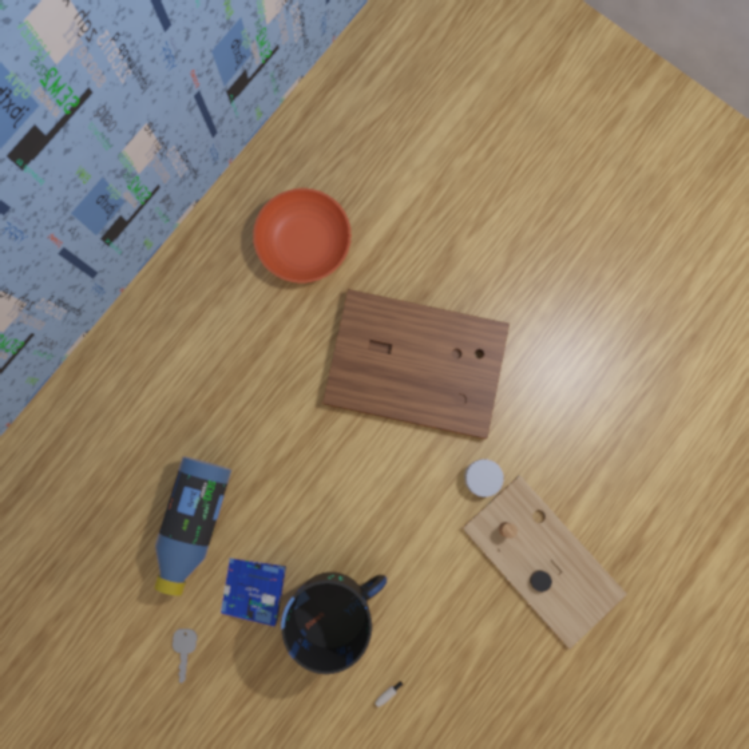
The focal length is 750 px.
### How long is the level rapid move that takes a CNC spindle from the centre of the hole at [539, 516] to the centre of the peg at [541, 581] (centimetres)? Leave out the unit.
6.8

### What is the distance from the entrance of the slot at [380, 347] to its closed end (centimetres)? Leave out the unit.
0.9

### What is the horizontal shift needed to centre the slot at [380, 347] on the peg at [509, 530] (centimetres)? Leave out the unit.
24.2

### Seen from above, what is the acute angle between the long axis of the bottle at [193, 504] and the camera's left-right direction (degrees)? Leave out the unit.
74

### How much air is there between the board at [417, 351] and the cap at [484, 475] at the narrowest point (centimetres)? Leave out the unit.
2.3

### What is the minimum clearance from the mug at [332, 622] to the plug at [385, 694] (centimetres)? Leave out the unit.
6.2

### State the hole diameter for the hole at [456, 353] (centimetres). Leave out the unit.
1.2

